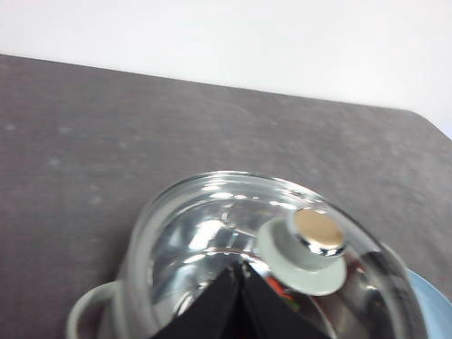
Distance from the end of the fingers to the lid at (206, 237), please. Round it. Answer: roughly 24 centimetres
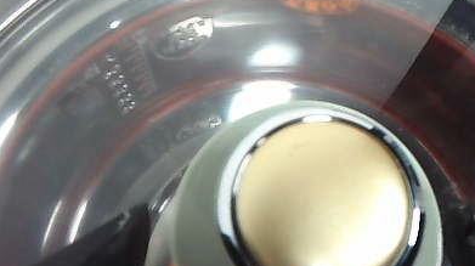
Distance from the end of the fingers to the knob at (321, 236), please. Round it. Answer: roughly 2 centimetres
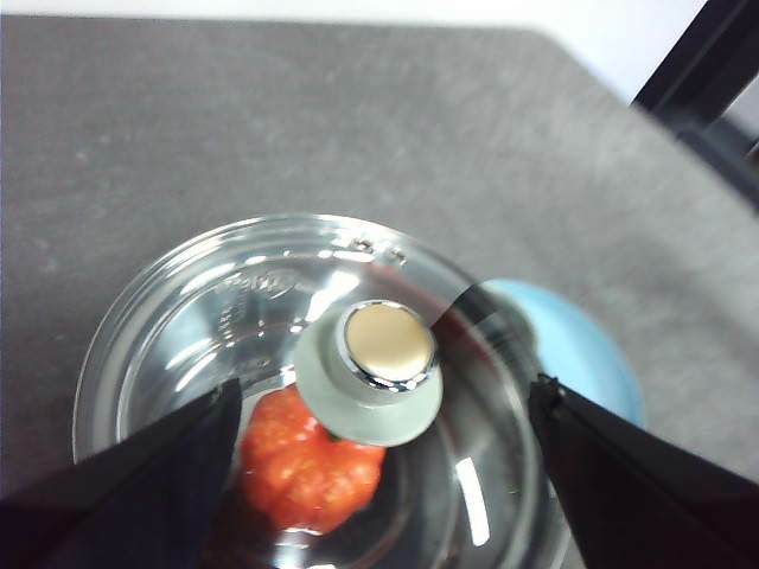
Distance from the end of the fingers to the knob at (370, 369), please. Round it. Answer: roughly 8 centimetres
